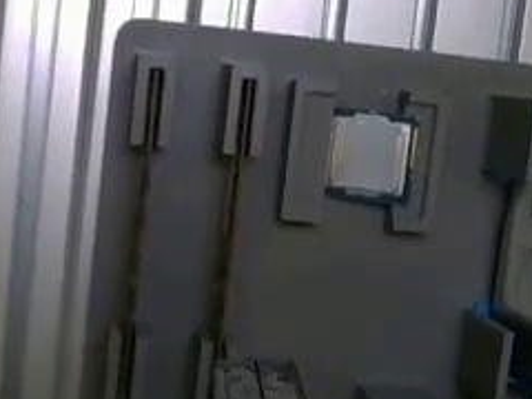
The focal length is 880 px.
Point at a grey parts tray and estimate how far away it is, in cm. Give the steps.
Position in the image: (304, 191)
Edges: (97, 223), (495, 262)
Apparent span = sqrt((495 - 97)^2 + (262 - 223)^2) = 400 px
Real span ≈ 17.1 cm
Depth = focal length * real span / apparent span = 880 * 17.1 / 400 = 37.6 cm
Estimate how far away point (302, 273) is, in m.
0.368
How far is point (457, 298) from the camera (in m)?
0.376
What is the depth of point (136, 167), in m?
0.357
